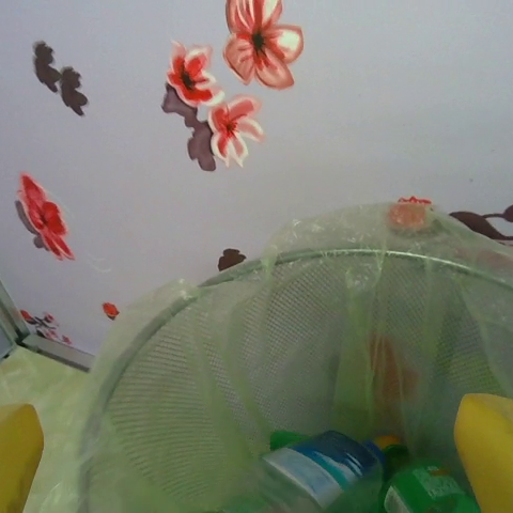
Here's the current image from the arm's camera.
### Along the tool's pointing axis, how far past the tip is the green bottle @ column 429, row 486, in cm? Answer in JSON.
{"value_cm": 12.4}

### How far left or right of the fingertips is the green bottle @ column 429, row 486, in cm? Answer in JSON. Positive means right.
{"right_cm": 13.0}

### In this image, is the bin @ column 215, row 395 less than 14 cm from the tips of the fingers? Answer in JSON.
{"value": false}

